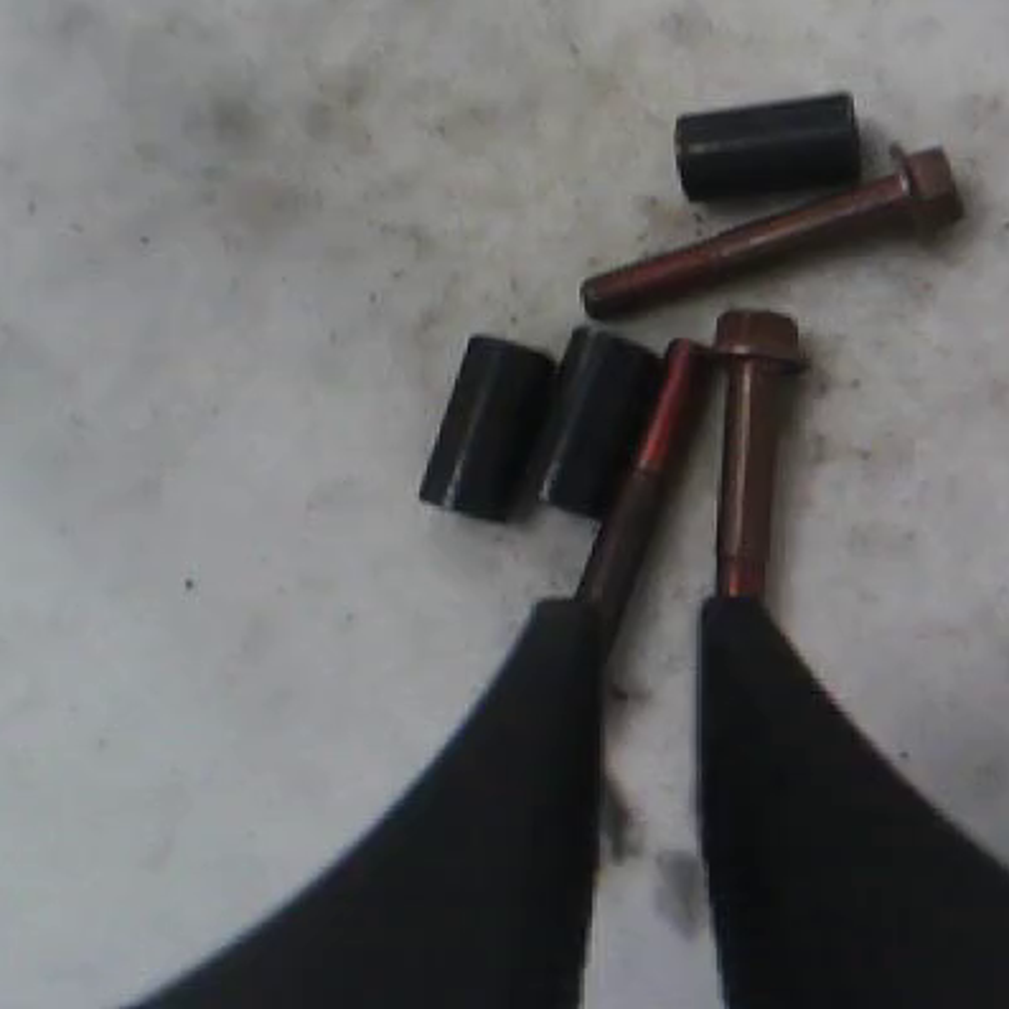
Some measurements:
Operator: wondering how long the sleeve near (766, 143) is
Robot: 3.4 cm
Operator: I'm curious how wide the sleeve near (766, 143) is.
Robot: 1.7 cm
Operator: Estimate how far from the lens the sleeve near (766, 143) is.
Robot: 23.2 cm
